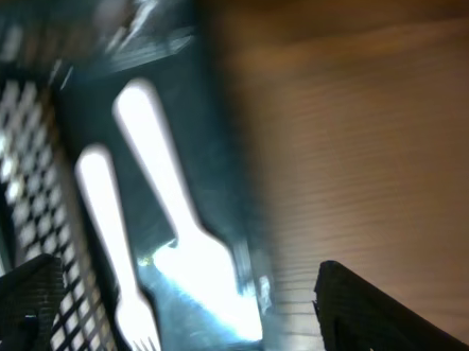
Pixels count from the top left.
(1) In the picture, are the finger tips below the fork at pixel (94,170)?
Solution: Yes.
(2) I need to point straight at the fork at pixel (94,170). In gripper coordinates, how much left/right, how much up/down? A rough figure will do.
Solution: It's 67 mm to the left and 39 mm down.
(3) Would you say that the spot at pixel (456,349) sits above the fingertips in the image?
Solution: No.
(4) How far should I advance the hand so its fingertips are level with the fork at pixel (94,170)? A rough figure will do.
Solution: Something like 148 mm.
